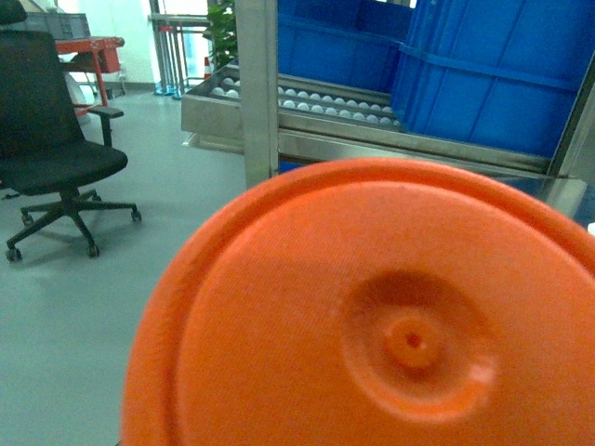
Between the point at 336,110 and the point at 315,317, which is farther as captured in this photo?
the point at 336,110

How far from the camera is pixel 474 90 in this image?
2.482 ft

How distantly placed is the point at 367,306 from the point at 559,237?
0.04 metres

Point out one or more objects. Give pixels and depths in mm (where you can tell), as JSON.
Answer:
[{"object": "black swivel office chair", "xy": [59, 158]}, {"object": "round orange plastic disc", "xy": [372, 317], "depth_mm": 73}]

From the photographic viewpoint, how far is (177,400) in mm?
69

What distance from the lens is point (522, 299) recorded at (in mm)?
71

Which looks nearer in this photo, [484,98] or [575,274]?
[575,274]

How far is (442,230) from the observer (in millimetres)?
75

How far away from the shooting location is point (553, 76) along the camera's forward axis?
0.73m

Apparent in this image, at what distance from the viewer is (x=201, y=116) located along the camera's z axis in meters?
0.73

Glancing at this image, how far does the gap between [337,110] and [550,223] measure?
993 millimetres

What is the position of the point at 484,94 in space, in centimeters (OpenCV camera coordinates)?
(36.6, -28.0, 75.8)

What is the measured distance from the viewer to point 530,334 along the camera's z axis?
6.9cm

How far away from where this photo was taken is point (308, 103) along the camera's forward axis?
101.1 cm

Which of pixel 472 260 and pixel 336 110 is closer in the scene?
pixel 472 260

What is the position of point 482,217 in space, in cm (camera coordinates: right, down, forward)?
(3.6, -0.3, 7.6)

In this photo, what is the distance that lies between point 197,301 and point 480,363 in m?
0.06

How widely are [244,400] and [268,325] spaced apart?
0.046ft
